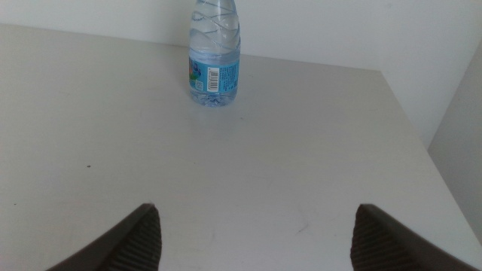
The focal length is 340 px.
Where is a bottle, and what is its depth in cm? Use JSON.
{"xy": [215, 40], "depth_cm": 39.8}
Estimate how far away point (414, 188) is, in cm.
35.1
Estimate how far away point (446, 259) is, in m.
0.08
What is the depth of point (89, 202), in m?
0.30
